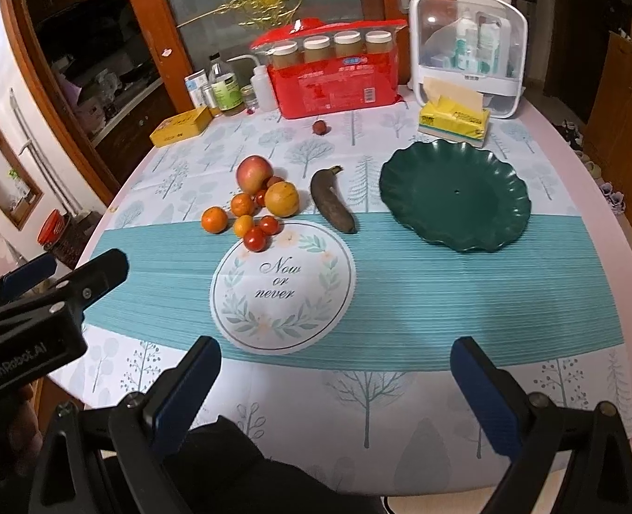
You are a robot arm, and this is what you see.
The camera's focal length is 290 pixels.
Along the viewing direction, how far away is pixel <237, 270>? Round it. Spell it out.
forty centimetres

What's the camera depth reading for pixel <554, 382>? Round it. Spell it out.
twenty-two centimetres

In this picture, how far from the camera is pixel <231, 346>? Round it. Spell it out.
thirty-four centimetres

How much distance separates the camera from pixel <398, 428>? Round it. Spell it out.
twenty-four centimetres

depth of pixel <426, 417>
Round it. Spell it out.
twenty-four centimetres

